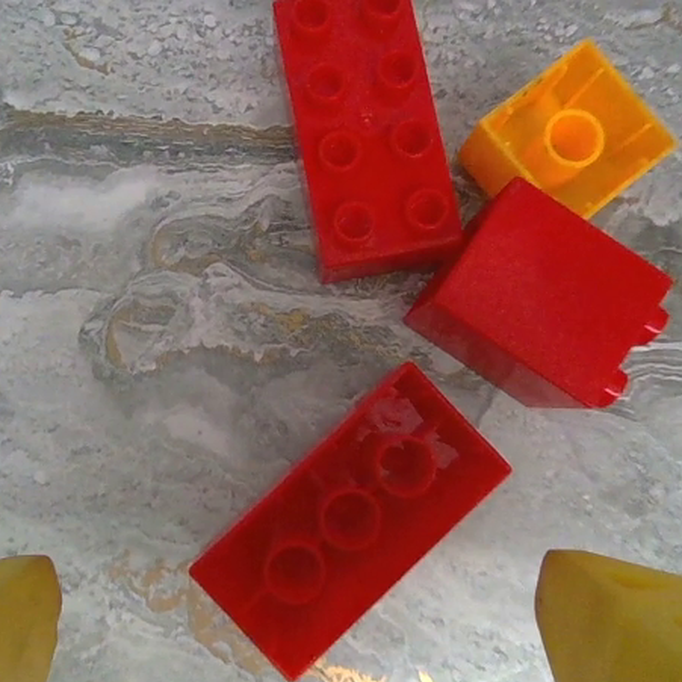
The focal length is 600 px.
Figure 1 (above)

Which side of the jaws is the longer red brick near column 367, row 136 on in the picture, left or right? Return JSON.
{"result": "right"}
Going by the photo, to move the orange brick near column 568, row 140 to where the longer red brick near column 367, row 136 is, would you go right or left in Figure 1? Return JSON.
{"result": "left"}
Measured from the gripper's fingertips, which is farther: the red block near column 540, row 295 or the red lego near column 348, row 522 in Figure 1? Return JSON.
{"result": "red block"}
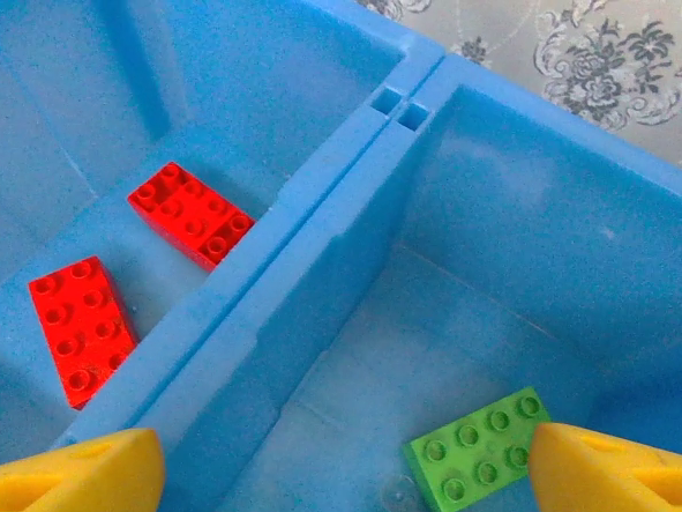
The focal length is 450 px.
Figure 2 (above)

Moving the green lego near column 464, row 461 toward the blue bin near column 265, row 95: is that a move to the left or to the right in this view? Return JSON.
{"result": "left"}
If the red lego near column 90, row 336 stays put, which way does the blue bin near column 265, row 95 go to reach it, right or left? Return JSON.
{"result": "left"}
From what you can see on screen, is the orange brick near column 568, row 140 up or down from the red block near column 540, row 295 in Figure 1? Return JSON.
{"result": "up"}
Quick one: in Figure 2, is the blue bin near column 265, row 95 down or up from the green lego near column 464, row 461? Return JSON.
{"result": "up"}
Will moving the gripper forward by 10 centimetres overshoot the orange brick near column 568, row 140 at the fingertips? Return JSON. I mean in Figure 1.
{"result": true}
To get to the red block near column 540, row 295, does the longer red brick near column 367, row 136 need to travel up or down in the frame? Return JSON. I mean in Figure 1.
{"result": "down"}
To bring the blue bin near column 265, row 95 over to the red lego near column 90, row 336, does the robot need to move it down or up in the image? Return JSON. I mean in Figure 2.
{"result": "down"}
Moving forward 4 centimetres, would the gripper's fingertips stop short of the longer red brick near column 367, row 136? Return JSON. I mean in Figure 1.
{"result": true}
